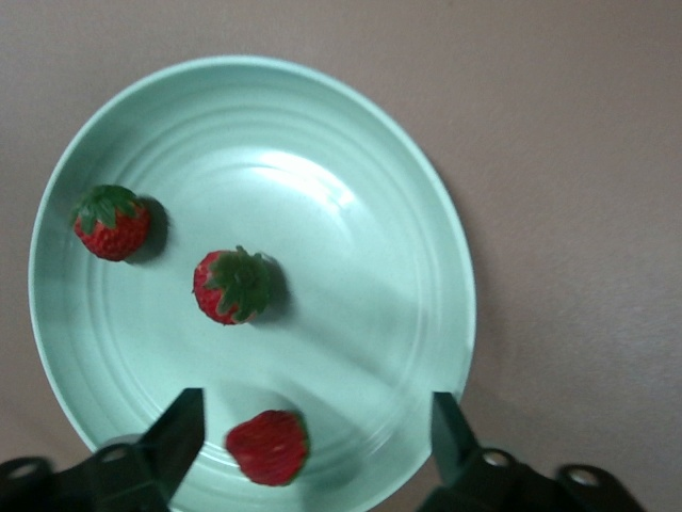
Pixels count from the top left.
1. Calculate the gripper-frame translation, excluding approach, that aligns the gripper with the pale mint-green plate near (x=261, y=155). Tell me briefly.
Approximately 0.026m left and 0.106m up.
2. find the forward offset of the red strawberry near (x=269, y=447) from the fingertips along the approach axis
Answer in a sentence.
I'd say 0.008m.
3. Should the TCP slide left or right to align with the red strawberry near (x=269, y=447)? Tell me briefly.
Left, judging by the image.
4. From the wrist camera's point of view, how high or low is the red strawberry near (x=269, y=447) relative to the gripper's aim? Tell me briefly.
0.017m down.
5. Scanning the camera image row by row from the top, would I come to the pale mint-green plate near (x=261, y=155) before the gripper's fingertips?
Yes.
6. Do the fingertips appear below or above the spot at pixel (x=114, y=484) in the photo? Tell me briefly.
The fingertips appear above the spot at pixel (x=114, y=484) in the photo.
